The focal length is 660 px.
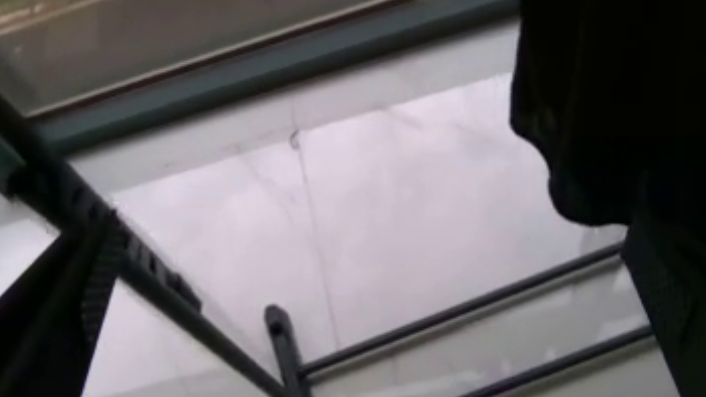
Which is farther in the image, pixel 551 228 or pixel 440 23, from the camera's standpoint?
pixel 440 23

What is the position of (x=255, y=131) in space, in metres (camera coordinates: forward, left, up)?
(1.373, 0.208, 0.137)

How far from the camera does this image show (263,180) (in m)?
1.308

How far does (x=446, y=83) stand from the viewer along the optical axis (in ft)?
4.439

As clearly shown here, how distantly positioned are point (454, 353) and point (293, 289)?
12.07 inches

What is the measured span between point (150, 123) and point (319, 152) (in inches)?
15.38

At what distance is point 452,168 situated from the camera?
4.102 ft

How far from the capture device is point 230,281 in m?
1.205

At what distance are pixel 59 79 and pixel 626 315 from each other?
116.2cm

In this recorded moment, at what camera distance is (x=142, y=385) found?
1122mm

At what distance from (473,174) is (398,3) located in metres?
0.426

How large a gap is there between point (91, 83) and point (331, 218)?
0.595m

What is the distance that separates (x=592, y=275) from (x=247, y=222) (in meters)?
0.627

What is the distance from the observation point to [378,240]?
119.9cm

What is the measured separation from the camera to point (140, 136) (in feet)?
4.655

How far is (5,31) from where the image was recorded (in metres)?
1.215

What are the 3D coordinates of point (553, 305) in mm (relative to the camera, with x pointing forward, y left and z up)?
(1089, -326, -177)

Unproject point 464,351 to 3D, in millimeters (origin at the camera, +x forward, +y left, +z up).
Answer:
(1071, -180, -252)

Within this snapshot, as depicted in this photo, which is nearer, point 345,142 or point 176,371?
point 176,371

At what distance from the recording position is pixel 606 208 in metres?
0.634

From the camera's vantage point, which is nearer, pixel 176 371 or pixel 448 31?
pixel 176 371
